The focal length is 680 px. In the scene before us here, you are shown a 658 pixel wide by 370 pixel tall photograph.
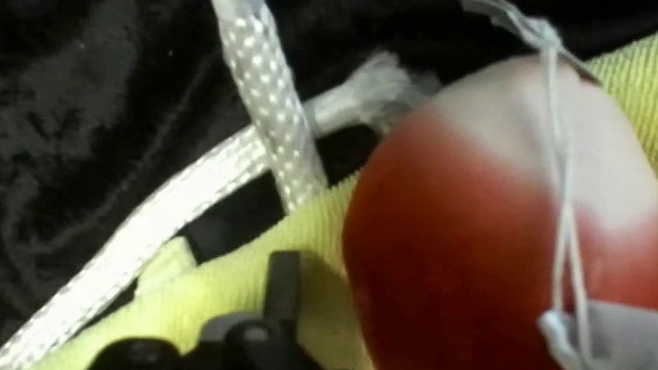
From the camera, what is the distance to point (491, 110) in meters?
0.137

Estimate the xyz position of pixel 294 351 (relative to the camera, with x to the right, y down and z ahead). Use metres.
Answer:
(-0.006, 0.029, 0.116)

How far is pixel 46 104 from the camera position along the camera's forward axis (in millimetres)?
195

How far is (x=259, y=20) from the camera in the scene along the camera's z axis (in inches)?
6.30

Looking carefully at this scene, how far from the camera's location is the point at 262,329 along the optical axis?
0.399ft

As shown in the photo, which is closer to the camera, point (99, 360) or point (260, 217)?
point (99, 360)

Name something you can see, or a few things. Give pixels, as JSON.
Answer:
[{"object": "thin pale string", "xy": [565, 185]}]

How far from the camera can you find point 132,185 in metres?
0.199

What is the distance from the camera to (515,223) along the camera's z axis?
0.128m

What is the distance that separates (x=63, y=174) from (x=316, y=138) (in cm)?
7.7

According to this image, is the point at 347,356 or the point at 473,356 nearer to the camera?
the point at 473,356

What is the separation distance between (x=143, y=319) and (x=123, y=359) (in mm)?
66

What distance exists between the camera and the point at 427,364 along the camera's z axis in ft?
0.467

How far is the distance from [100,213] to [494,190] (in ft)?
0.406

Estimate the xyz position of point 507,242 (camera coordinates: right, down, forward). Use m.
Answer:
(0.033, 0.011, 0.128)

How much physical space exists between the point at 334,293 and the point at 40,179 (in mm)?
99

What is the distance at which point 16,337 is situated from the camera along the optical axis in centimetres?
21.2

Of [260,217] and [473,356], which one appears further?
[260,217]
